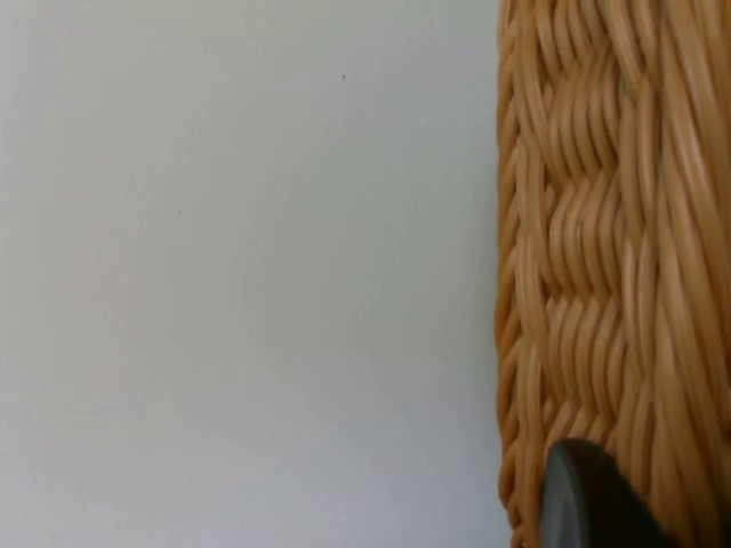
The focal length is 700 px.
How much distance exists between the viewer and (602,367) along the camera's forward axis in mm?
124

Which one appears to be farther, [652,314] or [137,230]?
[137,230]

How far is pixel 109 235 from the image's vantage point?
0.683 feet

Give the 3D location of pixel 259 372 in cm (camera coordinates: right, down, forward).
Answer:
(-3.6, 2.8, 22.9)

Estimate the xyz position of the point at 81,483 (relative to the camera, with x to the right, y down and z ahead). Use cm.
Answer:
(-8.3, 5.7, 20.5)

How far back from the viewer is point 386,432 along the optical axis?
24.6 centimetres

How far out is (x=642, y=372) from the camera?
0.350 ft

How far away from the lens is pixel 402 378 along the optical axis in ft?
0.810

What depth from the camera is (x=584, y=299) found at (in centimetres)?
13.2

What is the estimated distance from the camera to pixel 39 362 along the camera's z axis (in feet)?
0.655

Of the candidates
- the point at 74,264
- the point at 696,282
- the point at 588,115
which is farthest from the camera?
the point at 74,264

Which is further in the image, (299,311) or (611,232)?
(299,311)

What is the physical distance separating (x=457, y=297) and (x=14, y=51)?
0.521ft

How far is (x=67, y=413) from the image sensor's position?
203 mm

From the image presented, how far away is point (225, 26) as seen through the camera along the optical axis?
0.224 m

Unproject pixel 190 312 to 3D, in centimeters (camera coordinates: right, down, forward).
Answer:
(-5.6, 0.8, 21.9)

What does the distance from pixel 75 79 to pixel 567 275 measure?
5.96 inches

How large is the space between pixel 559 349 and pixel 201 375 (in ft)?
0.402

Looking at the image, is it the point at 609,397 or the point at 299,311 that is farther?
the point at 299,311

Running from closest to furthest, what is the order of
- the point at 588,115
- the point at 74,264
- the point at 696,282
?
the point at 696,282
the point at 588,115
the point at 74,264

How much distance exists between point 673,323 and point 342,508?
0.170 m

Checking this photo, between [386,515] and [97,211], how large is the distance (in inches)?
5.52

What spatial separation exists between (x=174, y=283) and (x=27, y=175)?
0.050 m
